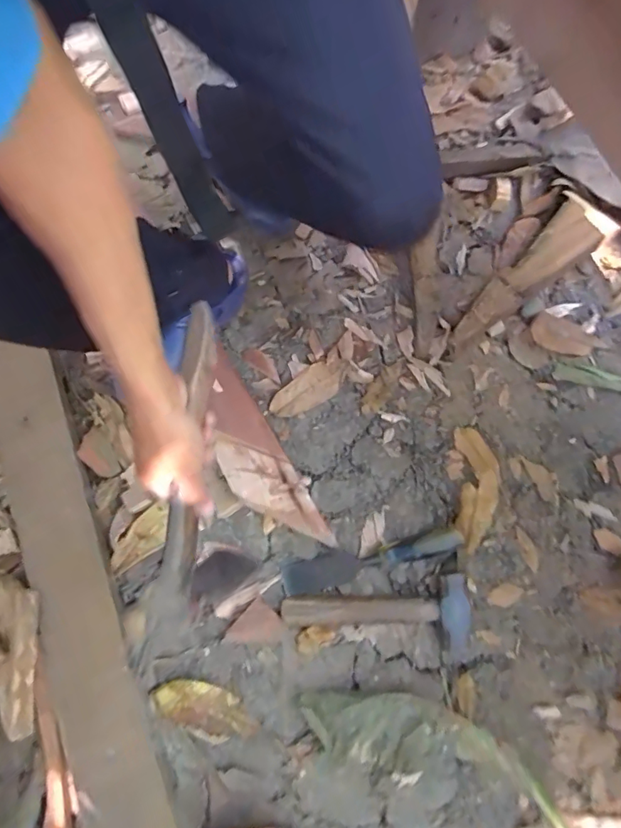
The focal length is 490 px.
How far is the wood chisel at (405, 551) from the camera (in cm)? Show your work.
Edge pixels: (282, 583), (462, 536)
True size across the line of sight ~ 24.3 cm
Size in the image = sqrt((462 - 282)**2 + (583 - 536)**2) = 186 px
Distance from the camera = focal length * true size / size in the image = 490 * 24.3 / 186 = 64.0 cm
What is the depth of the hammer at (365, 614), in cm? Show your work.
Edge pixels: (286, 623), (467, 597)
True size across the line of sight ~ 23.3 cm
Size in the image = sqrt((467 - 286)**2 + (623 - 597)**2) = 183 px
Distance from the camera = focal length * true size / size in the image = 490 * 23.3 / 183 = 62.4 cm
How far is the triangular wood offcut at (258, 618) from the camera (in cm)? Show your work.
Edge pixels: (226, 631), (286, 631)
True size across the line of sight ~ 7.8 cm
Size in the image = 286 - 226 = 60 px
Distance from the camera = focal length * true size / size in the image = 490 * 7.8 / 60 = 63.7 cm
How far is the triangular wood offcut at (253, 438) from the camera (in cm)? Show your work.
Edge pixels: (217, 348), (335, 545)
True size across the line of sight ~ 32.0 cm
Size in the image = sqrt((335 - 217)**2 + (545 - 348)**2) = 230 px
Distance from the camera = focal length * true size / size in the image = 490 * 32.0 / 230 = 68.2 cm
